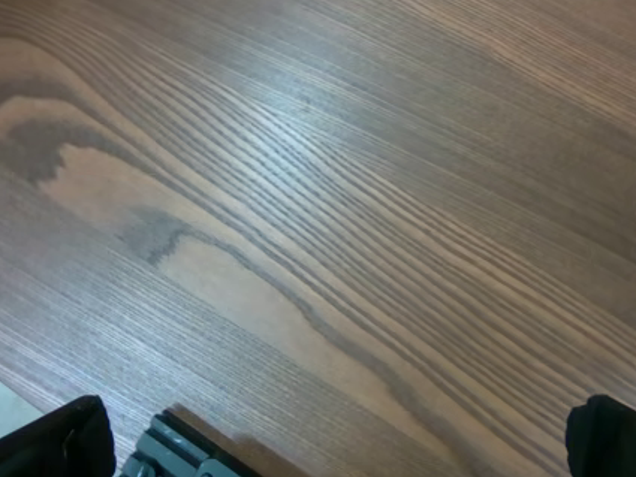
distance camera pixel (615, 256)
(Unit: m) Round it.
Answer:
From the lens, pixel (615, 256) is about 0.33 m away.
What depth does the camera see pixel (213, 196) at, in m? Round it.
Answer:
The range from the camera to pixel (213, 196) is 0.38 m.
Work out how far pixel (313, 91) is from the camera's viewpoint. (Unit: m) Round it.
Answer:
From the lens, pixel (313, 91) is about 0.38 m away.
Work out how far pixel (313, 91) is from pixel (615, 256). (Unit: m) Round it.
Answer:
Measured in 3D, the distance from pixel (313, 91) to pixel (615, 256) is 0.25 m.
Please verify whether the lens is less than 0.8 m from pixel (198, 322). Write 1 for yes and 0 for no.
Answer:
1
